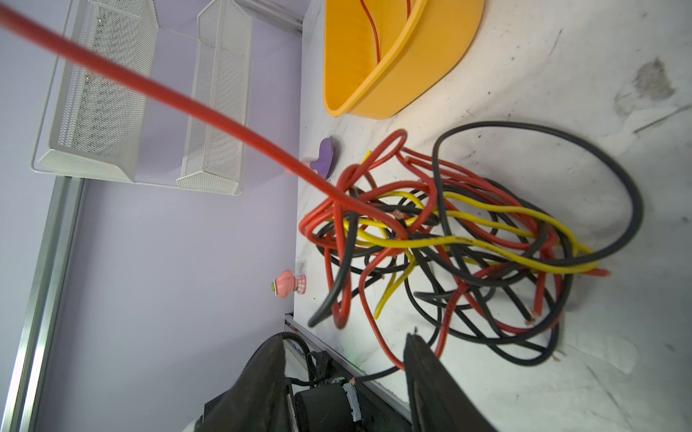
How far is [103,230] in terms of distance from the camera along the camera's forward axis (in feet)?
1.42

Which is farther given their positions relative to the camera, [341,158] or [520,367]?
[341,158]

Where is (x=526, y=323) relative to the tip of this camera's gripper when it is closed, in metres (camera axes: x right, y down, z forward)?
(0.104, 0.009, 0.041)

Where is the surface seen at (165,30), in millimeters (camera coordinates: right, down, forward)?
(-377, -358, 517)

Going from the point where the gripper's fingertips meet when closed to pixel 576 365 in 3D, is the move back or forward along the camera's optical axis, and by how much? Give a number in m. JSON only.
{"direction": "forward", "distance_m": 0.023}

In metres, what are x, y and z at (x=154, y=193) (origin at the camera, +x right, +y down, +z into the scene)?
(-0.366, -0.028, 0.473)

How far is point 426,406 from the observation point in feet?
0.24

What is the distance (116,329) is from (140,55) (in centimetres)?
44.4

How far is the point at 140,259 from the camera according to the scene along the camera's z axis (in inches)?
17.70

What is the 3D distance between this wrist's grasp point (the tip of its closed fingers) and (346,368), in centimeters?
24.9

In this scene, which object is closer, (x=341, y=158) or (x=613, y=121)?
(x=613, y=121)

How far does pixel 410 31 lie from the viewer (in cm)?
15.2

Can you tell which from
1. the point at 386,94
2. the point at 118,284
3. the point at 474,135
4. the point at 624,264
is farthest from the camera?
the point at 118,284

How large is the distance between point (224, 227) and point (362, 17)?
442 millimetres

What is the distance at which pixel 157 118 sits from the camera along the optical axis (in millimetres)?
491

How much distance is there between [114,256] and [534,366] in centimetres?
59.2

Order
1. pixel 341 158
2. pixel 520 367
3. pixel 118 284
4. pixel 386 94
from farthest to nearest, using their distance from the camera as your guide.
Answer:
1. pixel 118 284
2. pixel 341 158
3. pixel 386 94
4. pixel 520 367

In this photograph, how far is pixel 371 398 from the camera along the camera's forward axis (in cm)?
24.5

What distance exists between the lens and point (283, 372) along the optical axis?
0.10 meters

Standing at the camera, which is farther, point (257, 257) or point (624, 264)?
point (257, 257)

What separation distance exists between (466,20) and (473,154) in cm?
8.7

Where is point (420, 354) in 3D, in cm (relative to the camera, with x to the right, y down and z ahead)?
(2.6, 4.5, 8.0)

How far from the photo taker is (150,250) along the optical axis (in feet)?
1.50

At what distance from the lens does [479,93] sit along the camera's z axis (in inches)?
6.91

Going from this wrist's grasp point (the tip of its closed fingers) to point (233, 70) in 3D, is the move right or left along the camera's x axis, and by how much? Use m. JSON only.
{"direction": "left", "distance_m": 0.196}

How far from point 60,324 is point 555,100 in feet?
2.18

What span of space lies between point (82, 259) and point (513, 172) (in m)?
0.61
